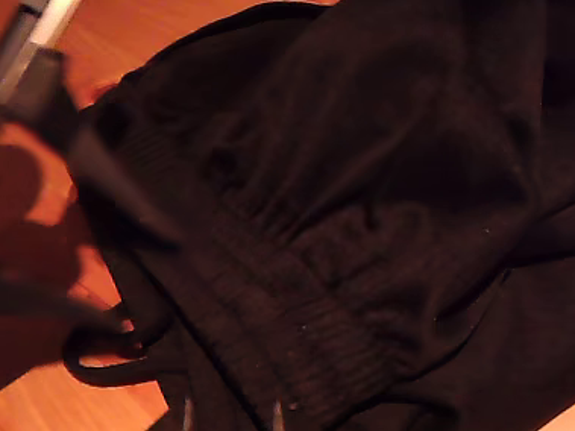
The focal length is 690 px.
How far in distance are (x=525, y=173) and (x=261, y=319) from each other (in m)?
0.114

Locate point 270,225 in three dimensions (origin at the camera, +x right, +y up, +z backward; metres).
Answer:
(-0.007, -0.004, -0.302)

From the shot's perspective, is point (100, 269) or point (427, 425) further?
point (100, 269)

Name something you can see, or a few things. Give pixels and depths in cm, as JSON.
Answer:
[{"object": "gathered elastic waistband", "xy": [311, 320], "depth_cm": 26.7}]

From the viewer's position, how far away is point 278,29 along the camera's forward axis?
1.343 feet

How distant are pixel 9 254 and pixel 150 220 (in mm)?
129

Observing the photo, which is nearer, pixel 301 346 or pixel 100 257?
pixel 301 346

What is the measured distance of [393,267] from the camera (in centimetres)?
26.9

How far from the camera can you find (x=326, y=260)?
0.284 meters

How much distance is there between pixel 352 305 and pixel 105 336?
12.5 cm

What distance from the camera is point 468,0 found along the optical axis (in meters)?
0.316

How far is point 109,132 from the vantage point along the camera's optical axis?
0.368 meters

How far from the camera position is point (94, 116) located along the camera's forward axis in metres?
0.379

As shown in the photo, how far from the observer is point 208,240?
30.3cm

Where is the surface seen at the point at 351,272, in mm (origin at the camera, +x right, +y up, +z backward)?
(25, -23, -276)

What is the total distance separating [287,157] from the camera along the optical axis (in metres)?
0.306

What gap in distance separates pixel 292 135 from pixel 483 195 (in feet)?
0.274
